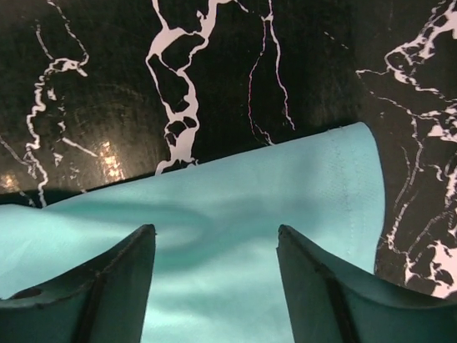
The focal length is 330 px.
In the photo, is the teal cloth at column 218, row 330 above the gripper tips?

No.

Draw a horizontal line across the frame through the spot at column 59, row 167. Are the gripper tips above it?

No.

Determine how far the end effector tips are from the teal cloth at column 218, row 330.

6 cm.

